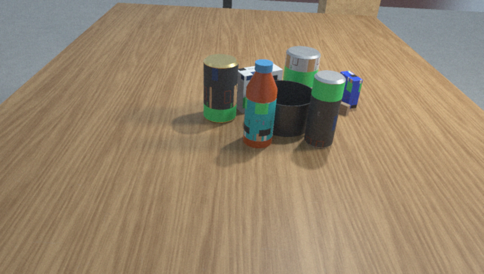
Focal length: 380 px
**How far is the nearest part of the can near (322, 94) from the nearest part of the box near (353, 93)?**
0.139 metres

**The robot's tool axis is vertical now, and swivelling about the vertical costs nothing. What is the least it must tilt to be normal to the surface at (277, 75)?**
90 deg

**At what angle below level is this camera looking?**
32 deg

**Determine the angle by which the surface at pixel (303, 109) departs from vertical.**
1 deg

